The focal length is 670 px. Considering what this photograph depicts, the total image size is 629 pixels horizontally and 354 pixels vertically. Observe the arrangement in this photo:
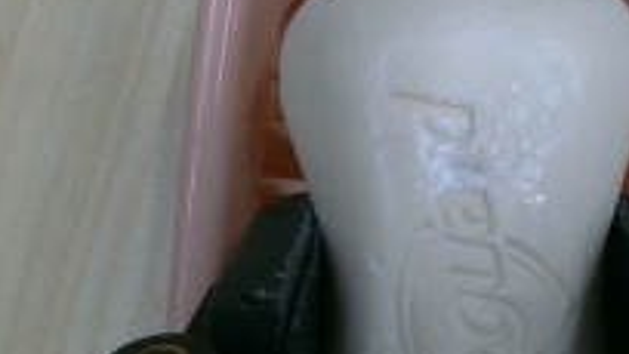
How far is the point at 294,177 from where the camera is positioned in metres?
0.107

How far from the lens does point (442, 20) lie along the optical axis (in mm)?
75

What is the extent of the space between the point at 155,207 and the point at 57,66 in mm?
36

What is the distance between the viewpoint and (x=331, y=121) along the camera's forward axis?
0.254 ft

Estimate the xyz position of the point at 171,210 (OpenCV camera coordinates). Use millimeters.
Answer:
(-28, 7, 140)

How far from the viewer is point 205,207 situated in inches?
4.27

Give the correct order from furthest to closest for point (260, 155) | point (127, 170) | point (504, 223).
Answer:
point (127, 170) > point (260, 155) > point (504, 223)

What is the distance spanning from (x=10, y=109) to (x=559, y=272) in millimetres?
119

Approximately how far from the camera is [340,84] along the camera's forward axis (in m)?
0.077

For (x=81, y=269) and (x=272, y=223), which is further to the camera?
(x=81, y=269)

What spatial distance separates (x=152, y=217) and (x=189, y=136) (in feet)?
0.123

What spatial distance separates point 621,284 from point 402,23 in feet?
0.135

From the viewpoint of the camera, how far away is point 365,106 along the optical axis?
0.075 metres

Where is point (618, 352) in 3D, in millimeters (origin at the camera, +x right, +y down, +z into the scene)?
(37, 22, 78)

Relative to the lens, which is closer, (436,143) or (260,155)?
(436,143)

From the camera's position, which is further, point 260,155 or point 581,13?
point 260,155

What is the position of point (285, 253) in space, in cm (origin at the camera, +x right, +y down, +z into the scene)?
(-0.3, 0.9, 7.8)

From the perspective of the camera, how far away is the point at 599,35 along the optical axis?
75 millimetres

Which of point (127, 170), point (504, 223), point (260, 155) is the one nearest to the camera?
point (504, 223)

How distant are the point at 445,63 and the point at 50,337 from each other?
0.108m

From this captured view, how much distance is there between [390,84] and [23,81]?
0.100 metres

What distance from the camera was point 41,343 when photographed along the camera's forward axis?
14.3 cm

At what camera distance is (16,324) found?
0.145 metres
